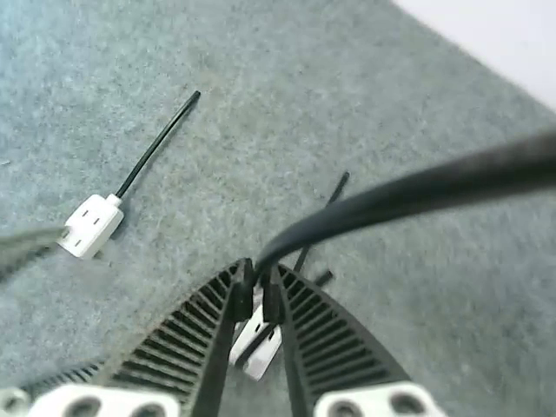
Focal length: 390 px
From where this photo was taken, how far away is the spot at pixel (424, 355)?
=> I'd estimate 0.313 meters.
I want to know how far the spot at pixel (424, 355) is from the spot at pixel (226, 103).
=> Around 0.291 meters.
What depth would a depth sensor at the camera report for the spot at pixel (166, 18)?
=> It's about 0.429 meters away.
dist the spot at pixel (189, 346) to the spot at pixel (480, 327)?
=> ~0.302 meters
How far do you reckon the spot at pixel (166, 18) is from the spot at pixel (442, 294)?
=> Close to 0.396 meters.
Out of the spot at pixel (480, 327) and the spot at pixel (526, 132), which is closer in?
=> I'd say the spot at pixel (480, 327).
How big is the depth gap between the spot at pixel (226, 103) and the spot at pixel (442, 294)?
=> Depth difference is 0.061 meters.
